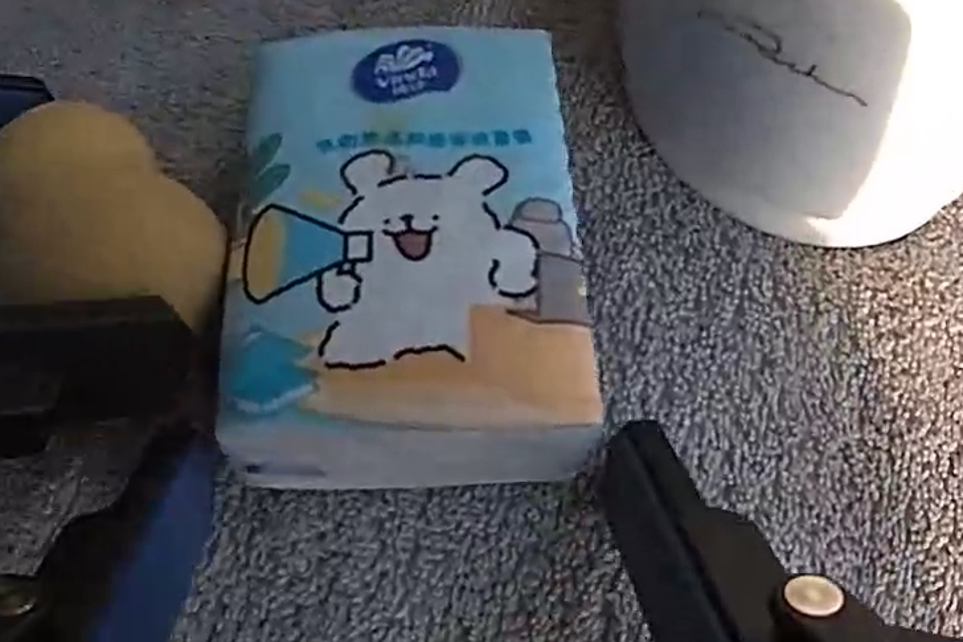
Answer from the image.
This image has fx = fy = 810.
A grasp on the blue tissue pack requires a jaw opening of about 5.1 cm.
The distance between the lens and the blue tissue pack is 10.8 cm.
